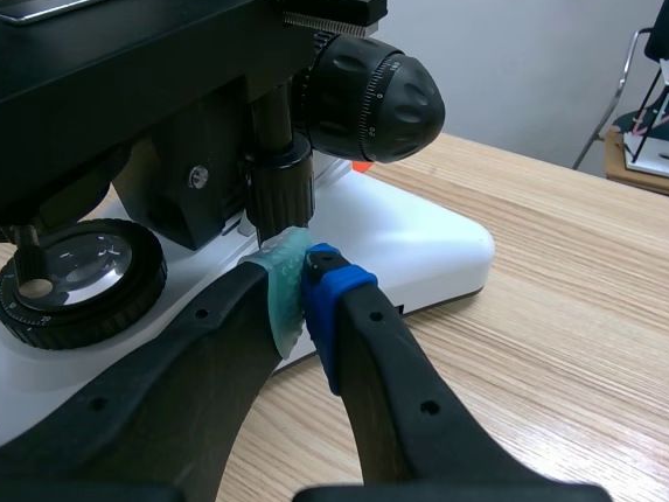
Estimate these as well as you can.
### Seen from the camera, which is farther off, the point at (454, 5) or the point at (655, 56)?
point at (454, 5)

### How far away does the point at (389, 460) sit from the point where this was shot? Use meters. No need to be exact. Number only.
0.07

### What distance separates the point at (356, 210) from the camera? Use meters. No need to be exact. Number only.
0.26

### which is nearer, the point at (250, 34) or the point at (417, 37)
point at (250, 34)

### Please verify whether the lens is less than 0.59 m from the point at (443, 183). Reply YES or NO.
YES

